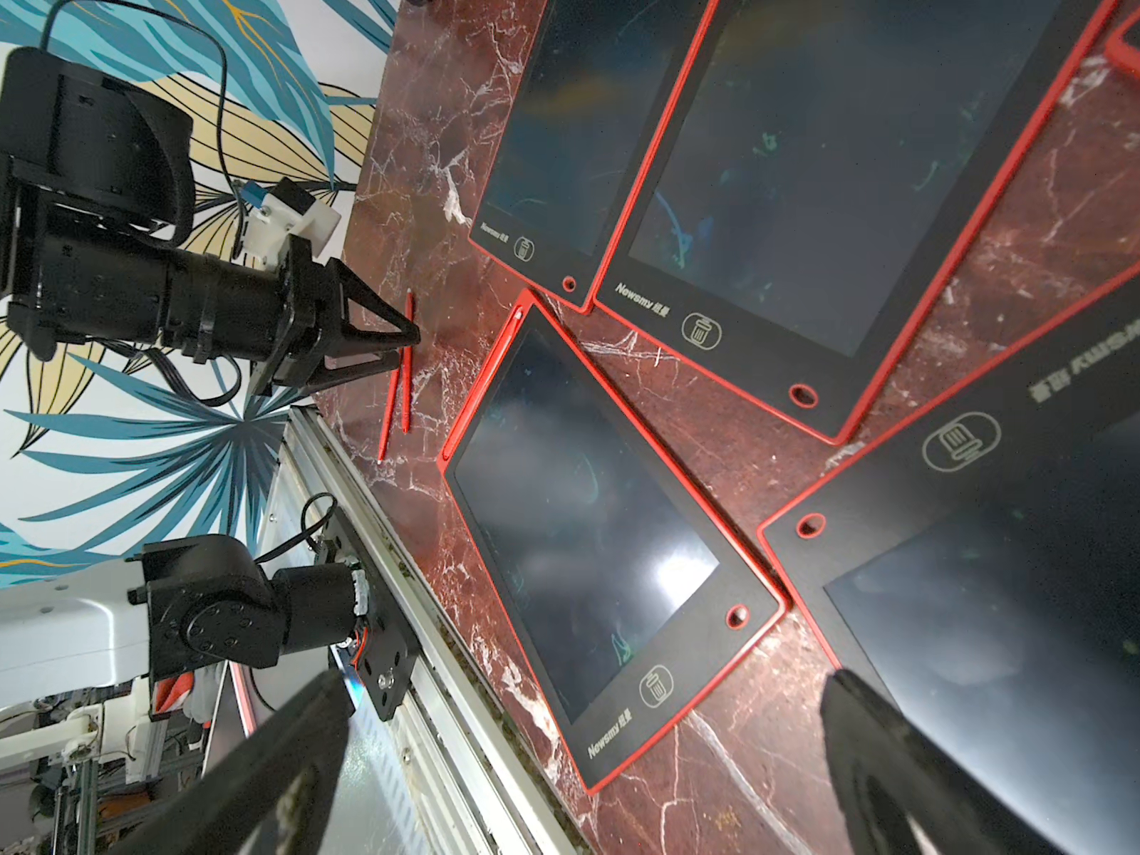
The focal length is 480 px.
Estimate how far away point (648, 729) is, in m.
0.22
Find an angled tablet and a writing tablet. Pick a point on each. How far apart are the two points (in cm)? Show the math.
Angled tablet: at (638, 595), depth ≈ 22.7 cm
Writing tablet: at (861, 117), depth ≈ 17.6 cm
Gap in the image plane ≈ 19.6 cm
Depth gap = 22.7 − 17.6 = 5.1 cm
Straight-line distance = √(gap in the image plane² + depth gap²) = √(19.6² + 5.1²) = 20.3 cm
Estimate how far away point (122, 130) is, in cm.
24.2
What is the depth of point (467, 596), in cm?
32.8
